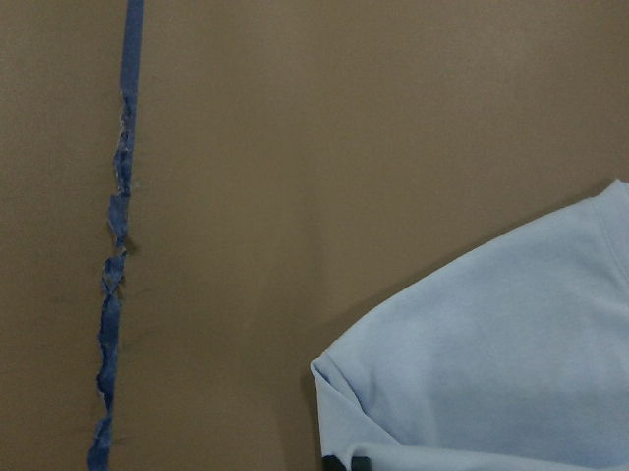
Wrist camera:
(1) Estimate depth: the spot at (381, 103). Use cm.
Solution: 24.1 cm.
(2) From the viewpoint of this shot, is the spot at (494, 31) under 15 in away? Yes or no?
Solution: Yes.
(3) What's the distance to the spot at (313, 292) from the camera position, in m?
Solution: 0.221 m.
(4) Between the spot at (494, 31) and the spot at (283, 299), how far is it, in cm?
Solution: 18.4 cm.
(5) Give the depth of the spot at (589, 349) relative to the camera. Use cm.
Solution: 21.1 cm.
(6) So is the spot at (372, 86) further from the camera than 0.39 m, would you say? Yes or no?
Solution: No.
